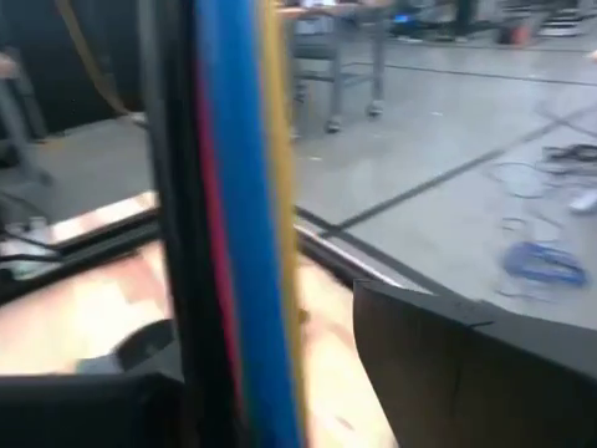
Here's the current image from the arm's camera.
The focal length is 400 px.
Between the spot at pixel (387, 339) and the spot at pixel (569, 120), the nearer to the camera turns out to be the spot at pixel (387, 339).
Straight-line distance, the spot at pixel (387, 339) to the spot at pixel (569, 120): 3.8m.
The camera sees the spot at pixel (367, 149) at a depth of 3.1m.
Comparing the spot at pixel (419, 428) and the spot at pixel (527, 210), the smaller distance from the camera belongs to the spot at pixel (419, 428).
